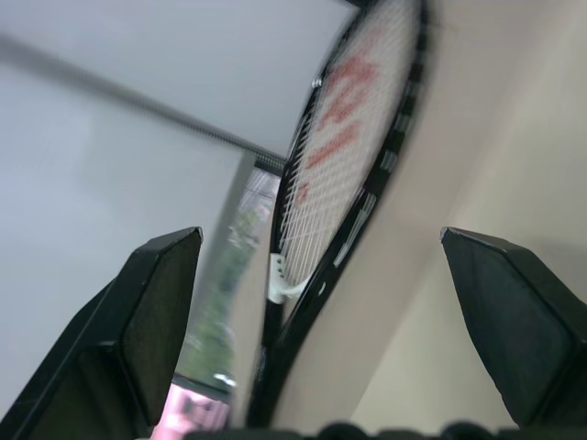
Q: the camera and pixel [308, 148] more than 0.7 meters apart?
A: No.
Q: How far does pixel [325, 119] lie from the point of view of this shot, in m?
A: Around 0.401 meters.
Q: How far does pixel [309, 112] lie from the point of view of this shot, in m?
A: Around 0.444 meters.
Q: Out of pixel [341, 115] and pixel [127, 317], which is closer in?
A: Pixel [127, 317].
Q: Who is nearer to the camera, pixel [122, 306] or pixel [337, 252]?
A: Pixel [122, 306].
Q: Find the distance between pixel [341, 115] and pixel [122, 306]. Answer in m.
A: Around 0.333 meters.
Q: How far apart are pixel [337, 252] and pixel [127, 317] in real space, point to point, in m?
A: Around 0.196 meters.
